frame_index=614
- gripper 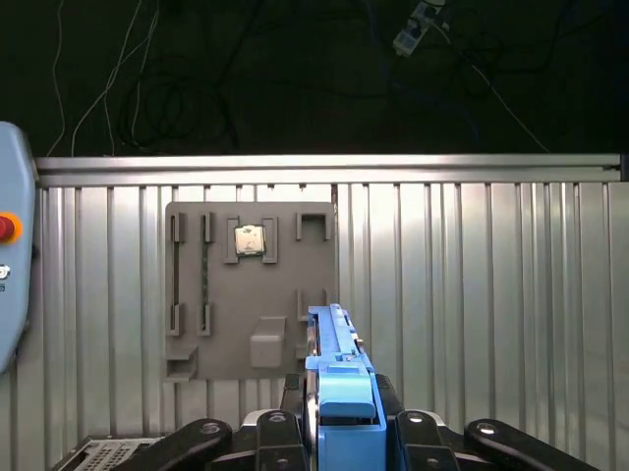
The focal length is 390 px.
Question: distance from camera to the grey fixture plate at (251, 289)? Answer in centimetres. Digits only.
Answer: 47.7

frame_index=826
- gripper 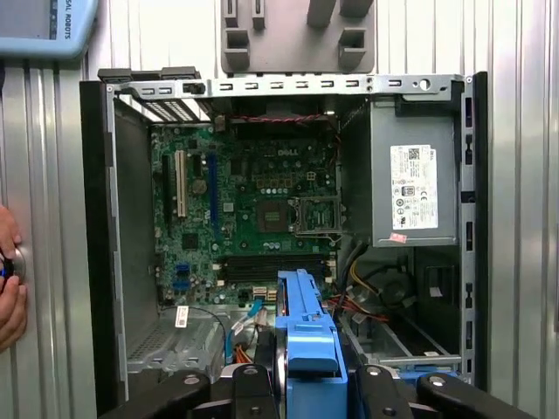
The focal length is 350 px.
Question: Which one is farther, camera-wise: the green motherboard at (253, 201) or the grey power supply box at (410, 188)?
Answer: green motherboard

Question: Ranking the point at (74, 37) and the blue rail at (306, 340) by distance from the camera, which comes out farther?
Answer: point at (74, 37)

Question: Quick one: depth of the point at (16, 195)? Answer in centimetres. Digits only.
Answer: 47.6

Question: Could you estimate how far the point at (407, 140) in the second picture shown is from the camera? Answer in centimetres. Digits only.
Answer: 31.7

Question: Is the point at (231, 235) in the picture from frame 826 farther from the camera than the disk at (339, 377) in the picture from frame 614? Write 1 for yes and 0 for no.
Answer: 1

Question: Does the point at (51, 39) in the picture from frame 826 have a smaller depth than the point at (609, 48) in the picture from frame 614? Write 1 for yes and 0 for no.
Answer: 1

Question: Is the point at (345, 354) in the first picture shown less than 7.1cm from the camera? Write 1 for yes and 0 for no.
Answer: 0

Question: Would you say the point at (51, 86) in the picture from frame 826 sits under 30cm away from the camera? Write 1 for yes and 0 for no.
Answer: 0

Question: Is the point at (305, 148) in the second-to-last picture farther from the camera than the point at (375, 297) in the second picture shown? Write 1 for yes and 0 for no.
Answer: 1

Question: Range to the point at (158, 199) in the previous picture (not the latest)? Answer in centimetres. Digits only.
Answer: 48.4

